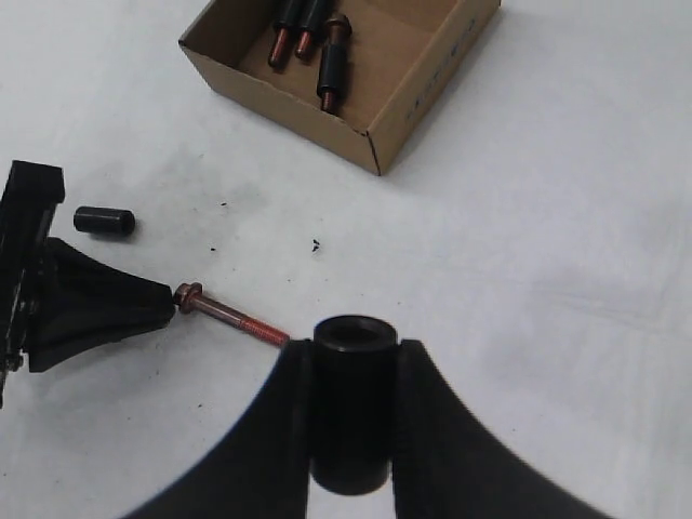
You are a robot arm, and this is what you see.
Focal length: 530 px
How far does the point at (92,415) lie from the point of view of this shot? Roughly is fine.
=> About 32 centimetres
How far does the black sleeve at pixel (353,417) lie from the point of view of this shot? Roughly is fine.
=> About 10 centimetres
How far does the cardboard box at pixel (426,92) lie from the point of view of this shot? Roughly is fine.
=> About 33 centimetres
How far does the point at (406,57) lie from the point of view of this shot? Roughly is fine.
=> About 37 centimetres
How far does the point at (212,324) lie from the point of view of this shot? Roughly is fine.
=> About 33 centimetres
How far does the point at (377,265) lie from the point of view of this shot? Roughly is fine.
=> About 32 centimetres
